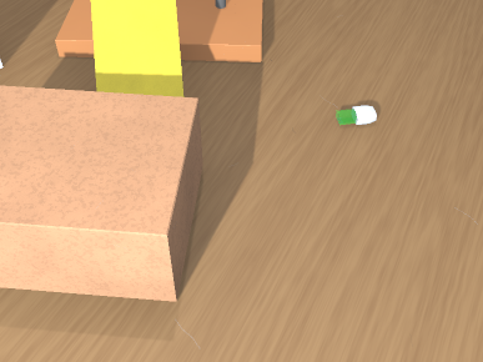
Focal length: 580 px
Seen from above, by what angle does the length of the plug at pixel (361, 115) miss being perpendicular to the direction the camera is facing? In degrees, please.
10°
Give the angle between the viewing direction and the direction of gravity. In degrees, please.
42°
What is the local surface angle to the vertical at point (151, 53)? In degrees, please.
51°
